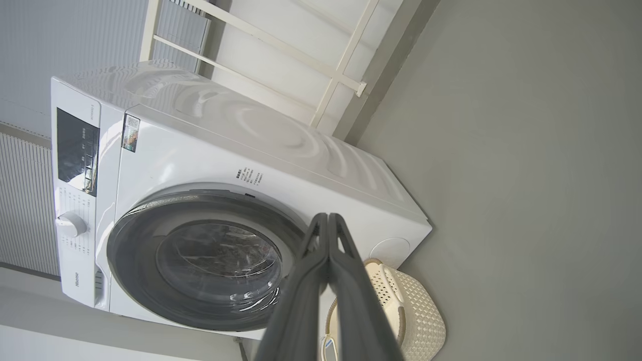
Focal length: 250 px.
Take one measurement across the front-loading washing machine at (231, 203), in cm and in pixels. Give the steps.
True size ~ 76.8 cm
Endpoints: (53, 171), (422, 239)
Apparent size = sqrt((422 - 53)**2 + (239 - 171)**2) = 375 px
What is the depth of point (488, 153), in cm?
53.6
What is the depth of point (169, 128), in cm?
41.2
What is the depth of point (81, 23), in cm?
100.5
